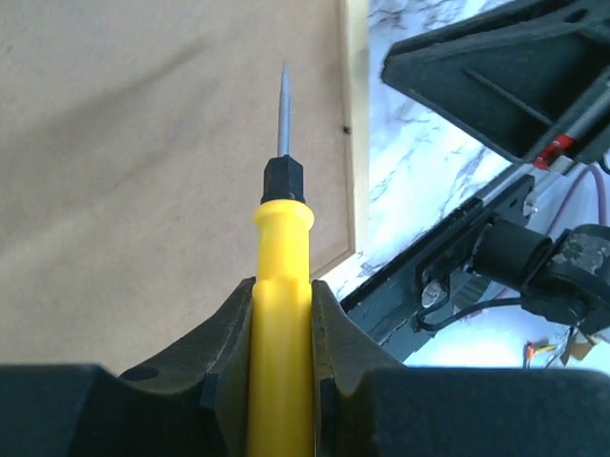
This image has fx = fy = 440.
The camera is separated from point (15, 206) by 16.4 cm.
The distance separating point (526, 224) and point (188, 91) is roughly 46.4 cm.
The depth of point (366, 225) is 31.9 cm.
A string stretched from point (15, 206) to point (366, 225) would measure 21.7 cm.
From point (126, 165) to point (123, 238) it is 3.4 cm.
